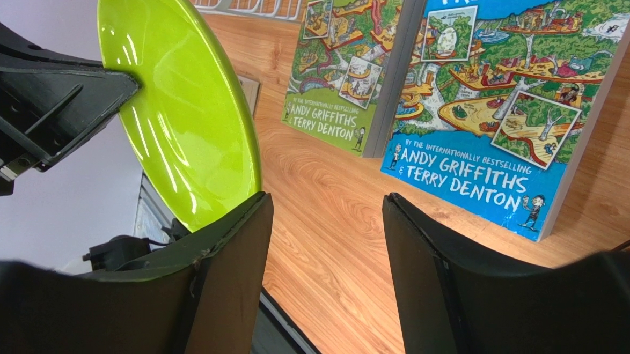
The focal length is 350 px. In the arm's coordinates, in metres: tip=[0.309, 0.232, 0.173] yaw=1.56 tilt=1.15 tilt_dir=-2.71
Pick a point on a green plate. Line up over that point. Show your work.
Green plate: at (187, 121)
Going straight down, the gripper lands at: (457, 194)
Offset right in the image ≈ -0.093 m
Offset up in the image ≈ 0.045 m
Image right, in the arm's axes = (cos(yaw), sin(yaw)) = (cos(1.56), sin(1.56)) = (0.011, 1.000)
Image up, in the arm's axes = (-sin(yaw), cos(yaw)) = (-1.000, 0.011)
Move = offset right × image right + offset up × image up = -0.093 × (0.011, 1.000) + 0.045 × (-1.000, 0.011) = (-0.046, -0.093) m
Target = tip + move = (0.309, 0.232) + (-0.046, -0.093) = (0.263, 0.139) m
Distance to move = √((-0.046)² + (-0.093)²) = 0.104 m
Already lined up (within 0.02 m)? 0.104 ≥ 0.02, so no
